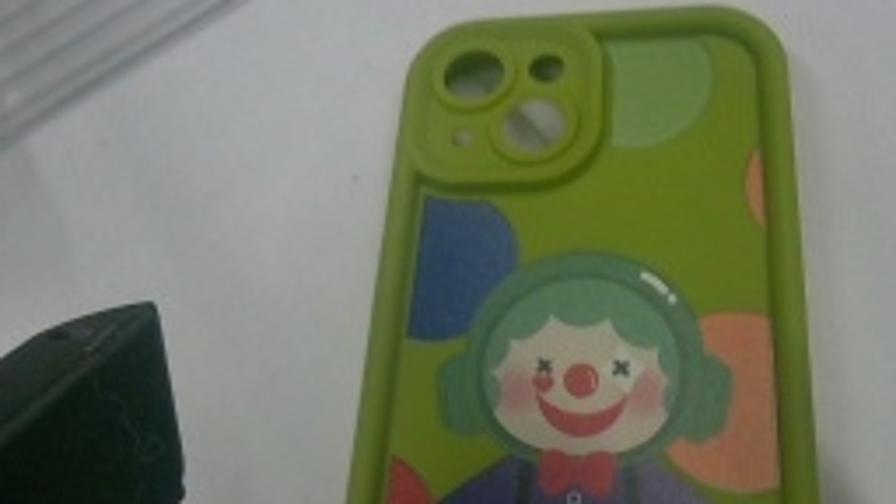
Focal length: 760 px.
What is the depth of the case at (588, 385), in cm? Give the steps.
Real span ≈ 7.5 cm
Opposite edges: (365, 385), (810, 385)
Apparent span = 810 − 365 = 445 px
Distance from the camera = focal length × real span ÷ apparent span = 760 × 7.5 ÷ 445 = 12.8 cm
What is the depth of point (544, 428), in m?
0.128
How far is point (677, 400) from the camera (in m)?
0.126
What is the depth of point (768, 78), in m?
0.147
